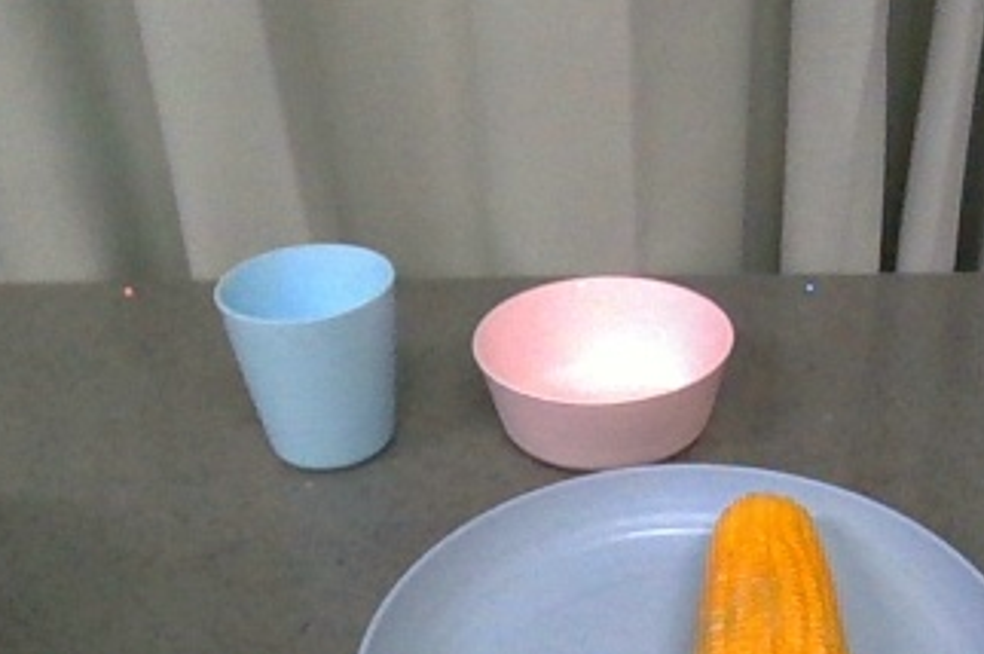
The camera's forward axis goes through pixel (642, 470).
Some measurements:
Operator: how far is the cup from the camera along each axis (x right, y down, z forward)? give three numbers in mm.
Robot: (-137, -49, 505)
